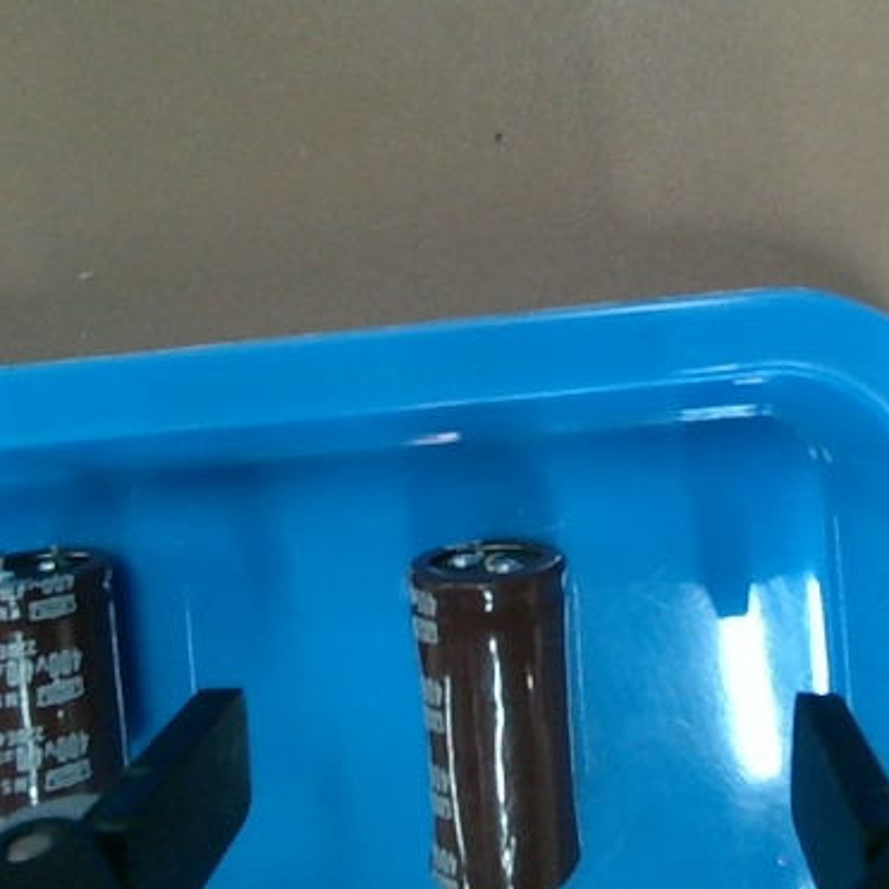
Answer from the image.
Up-down offset from the TCP line to the dark brown cylindrical capacitor at (x=27, y=620), per the wrist camera? Use inches. Leave out the unit. Use signs: + is down. -> -0.8
Left or right: where is the dark brown cylindrical capacitor at (x=27, y=620) relative to the jaws? -> left
